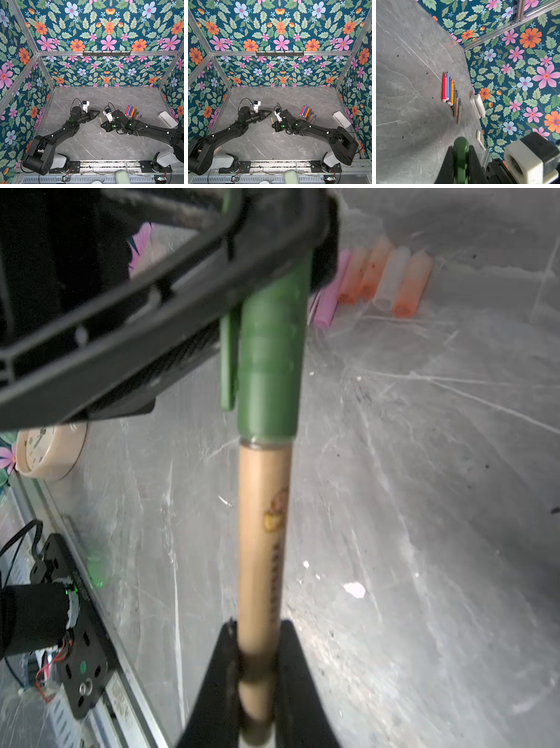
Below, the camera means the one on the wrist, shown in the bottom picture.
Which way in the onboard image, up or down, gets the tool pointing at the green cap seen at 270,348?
In the picture, up.

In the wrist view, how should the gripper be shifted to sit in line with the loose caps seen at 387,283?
Approximately 96 millimeters to the right and 91 millimeters up.

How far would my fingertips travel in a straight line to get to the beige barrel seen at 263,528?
It measures 44 millimeters.

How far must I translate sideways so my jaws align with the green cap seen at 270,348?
About 4 millimeters to the right.

